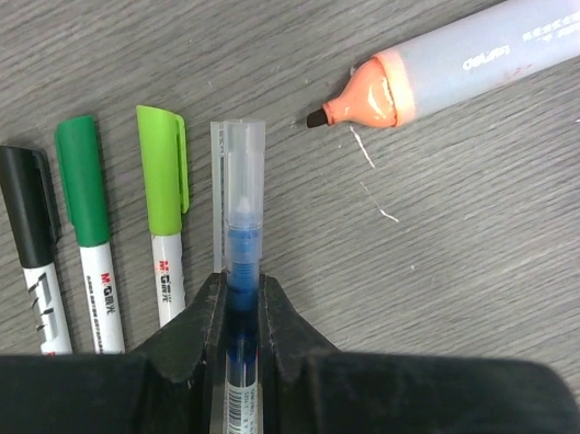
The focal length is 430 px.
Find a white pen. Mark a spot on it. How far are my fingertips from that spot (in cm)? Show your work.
Where the fingertips would meet: pixel (238, 284), depth ≈ 14.9 cm
White pen: pixel (162, 129), depth ≈ 13.3 cm
Ahead = object depth - fingertip depth = 13.3 - 14.9 = -1.6 cm
Right of the fingertips ≈ -2.3 cm
Down from the fingertips ≈ -5.0 cm
Straight-line distance = √(ahead² + right² + down²) = √((-1.6)² + (-2.3)² + (-5.0)²) = 5.7 cm
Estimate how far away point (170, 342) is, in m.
0.087
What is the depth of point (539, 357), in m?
0.170
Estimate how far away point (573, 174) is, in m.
0.151
